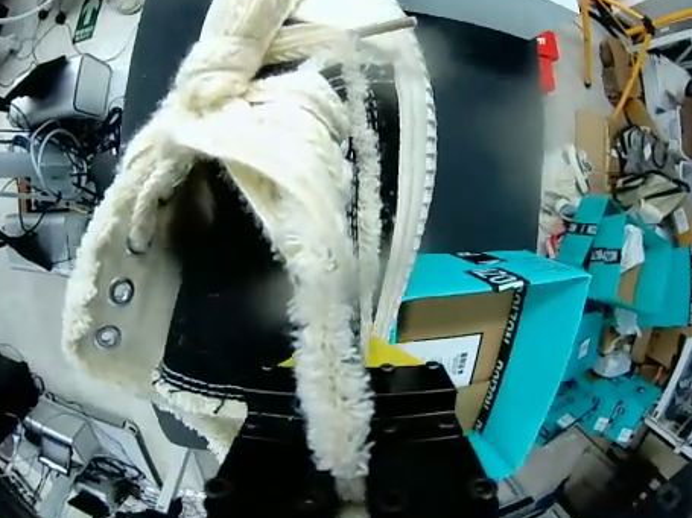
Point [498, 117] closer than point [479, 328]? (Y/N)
Y
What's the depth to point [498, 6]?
0.314 m
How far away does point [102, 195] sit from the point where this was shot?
0.916 m
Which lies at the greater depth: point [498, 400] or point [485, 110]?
point [498, 400]
